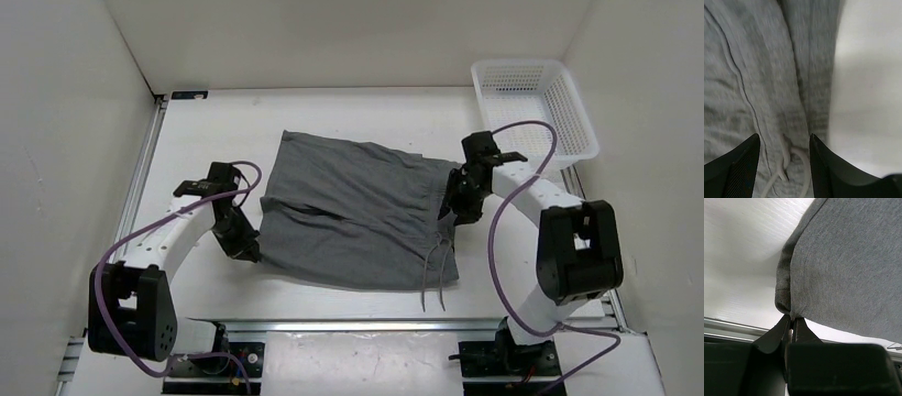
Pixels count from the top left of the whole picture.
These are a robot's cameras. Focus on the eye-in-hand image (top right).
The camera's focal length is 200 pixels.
fingertips to the pale drawstring at (782, 172), forward component along the gripper's axis only?
Answer:
about 0.7 centimetres
does the grey shorts at (705, 77) fall within 12 centimetres of gripper tips
Answer yes or no.
Answer:
yes
The gripper needs to line up with the pale drawstring at (782, 172); what side-to-side move does that take?
Answer:
0.5 centimetres left
